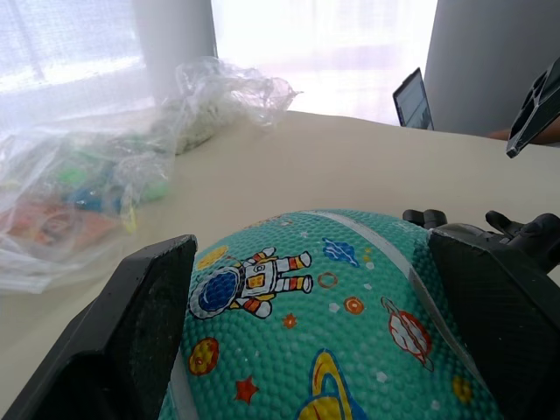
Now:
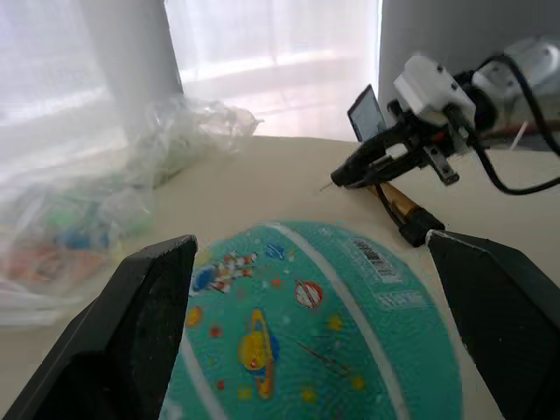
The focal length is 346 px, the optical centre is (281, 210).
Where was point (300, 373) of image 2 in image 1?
out of view
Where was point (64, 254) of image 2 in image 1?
[72, 214]
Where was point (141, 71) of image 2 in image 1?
[175, 30]
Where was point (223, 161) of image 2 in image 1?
[253, 134]
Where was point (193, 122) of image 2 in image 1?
[225, 87]
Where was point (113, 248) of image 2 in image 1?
[125, 214]
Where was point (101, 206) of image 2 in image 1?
[117, 167]
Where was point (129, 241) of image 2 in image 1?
[143, 208]
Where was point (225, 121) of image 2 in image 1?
[260, 90]
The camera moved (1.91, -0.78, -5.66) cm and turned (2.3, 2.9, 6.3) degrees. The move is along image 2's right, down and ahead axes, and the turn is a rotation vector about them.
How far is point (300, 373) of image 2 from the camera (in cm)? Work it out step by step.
In image 1: out of view, so can't triangulate
Estimated depth ≈ 12.1 cm
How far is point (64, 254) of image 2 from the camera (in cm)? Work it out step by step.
In image 1: (72, 214)
Lens distortion: small
Without the rotation = (72, 214) rotated by (-2.3, -2.9, -6.3) degrees = (49, 253)
Disparity in x = 49 − 64 = -15 px
Pixels from centre = 49 − 281 = -232 px
Depth = (focal length × move right − pixels from centre × move ahead) ÷ disparity = (346 × 1.91 − (-232) × (-5.66)) ÷ (-15) = (660.86 − 1313.12) ÷ (-15) = -652.26 ÷ (-15) = 43.5 cm
